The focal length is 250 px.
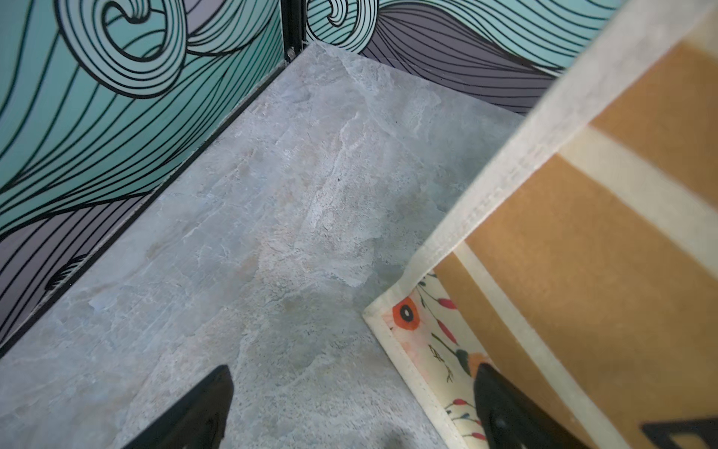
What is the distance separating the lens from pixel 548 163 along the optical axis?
7.1 centimetres

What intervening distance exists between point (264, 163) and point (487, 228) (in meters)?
0.23

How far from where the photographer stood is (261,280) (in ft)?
0.67

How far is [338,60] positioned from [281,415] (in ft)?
1.38

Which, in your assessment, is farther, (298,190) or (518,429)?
(298,190)

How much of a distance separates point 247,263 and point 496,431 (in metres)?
0.19

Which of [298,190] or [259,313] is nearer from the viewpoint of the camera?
[259,313]

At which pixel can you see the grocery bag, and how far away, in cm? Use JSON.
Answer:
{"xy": [583, 233], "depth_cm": 7.0}

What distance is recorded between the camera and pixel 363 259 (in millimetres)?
226

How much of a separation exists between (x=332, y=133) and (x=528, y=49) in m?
0.31

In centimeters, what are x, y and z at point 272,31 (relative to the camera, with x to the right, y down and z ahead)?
(-12.8, -29.3, 39.5)

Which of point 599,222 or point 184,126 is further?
point 184,126

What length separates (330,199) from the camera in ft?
0.83

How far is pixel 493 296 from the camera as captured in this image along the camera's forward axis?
4.00 inches

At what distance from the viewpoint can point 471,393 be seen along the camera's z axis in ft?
0.59

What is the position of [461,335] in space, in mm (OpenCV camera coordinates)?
(54, 50, 126)

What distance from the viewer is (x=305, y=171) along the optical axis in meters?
0.27

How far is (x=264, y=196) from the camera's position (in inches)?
9.61
